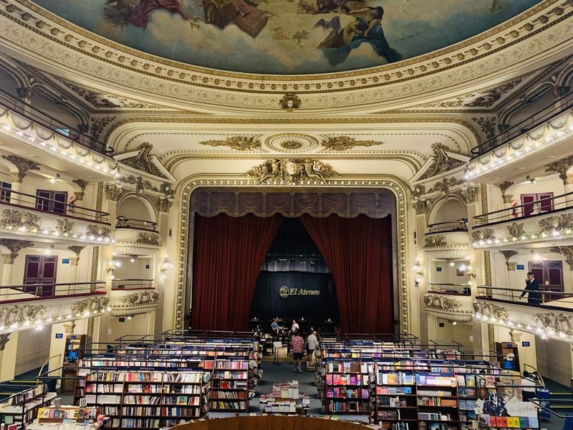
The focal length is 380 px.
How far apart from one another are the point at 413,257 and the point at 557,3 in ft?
31.3

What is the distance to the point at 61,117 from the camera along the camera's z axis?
11141 mm

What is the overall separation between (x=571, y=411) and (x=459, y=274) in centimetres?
557

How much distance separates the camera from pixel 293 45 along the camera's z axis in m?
10.5

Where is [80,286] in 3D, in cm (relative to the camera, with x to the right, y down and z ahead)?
(-606, 210, 1127)

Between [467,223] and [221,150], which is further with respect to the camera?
[221,150]

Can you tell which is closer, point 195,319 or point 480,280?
point 480,280

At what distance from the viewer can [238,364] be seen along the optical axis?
9172mm

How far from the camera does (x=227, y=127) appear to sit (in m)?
11.9

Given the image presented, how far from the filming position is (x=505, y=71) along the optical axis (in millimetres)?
8703

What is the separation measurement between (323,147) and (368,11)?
4.67 m

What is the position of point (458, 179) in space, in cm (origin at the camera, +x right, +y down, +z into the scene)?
(551, -113, 1225)

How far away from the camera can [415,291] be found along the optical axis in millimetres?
14727

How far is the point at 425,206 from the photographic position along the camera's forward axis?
1435 cm

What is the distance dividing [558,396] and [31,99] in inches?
619

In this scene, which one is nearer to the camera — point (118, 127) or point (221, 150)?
point (118, 127)

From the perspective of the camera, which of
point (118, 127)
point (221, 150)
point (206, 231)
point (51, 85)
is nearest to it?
point (51, 85)

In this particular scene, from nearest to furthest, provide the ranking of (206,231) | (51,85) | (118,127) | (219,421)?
(219,421) → (51,85) → (118,127) → (206,231)

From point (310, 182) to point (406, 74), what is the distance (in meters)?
6.43

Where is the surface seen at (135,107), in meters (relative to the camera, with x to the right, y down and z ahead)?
(-4.31, -3.07, 10.90)

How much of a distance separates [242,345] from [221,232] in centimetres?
666

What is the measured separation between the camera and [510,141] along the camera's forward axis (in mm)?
8875

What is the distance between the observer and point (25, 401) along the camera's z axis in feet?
22.2
